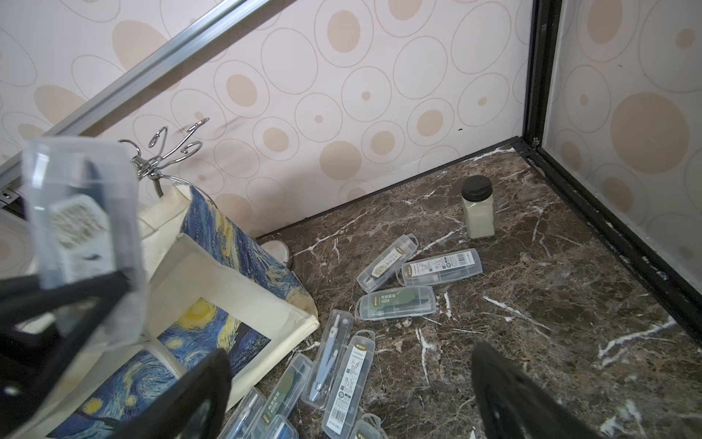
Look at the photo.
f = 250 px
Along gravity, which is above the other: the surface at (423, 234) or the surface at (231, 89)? It's the surface at (231, 89).
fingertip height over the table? The drop is 12.1 inches.
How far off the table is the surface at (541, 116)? It's 1.1 inches up.
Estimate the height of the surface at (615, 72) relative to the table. It's 5.8 inches up.
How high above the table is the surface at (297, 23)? Its height is 14.1 inches.
